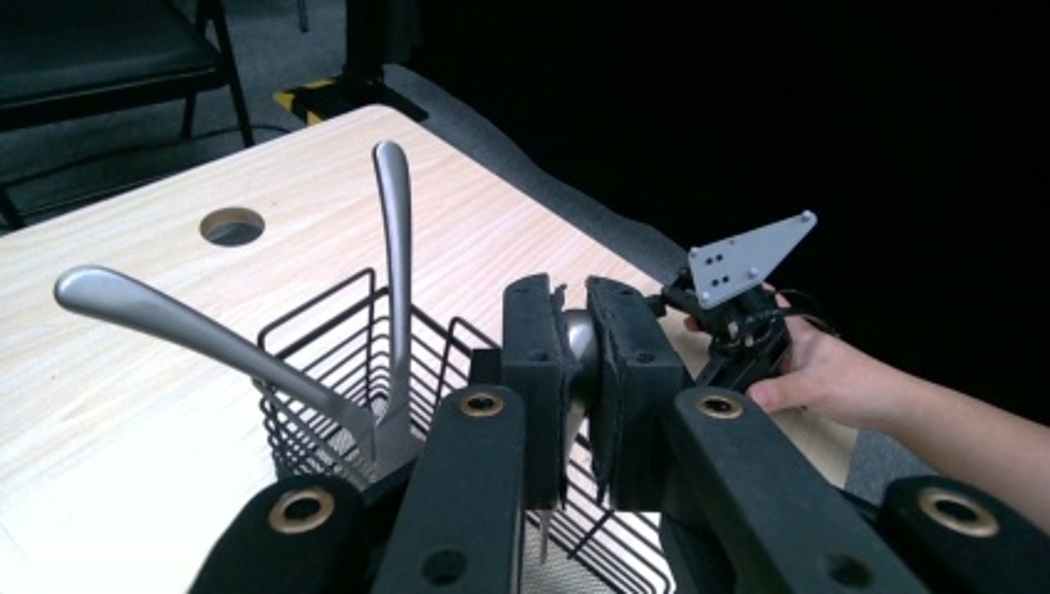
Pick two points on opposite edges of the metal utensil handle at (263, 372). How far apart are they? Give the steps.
Physical span ≈ 13.3 cm
Edges: (63, 276), (373, 425)
Span in pixels = √((373 − 63)² + (425 − 276)²) = 344 px
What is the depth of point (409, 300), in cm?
26.6
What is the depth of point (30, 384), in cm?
33.0
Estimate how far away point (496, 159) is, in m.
1.550
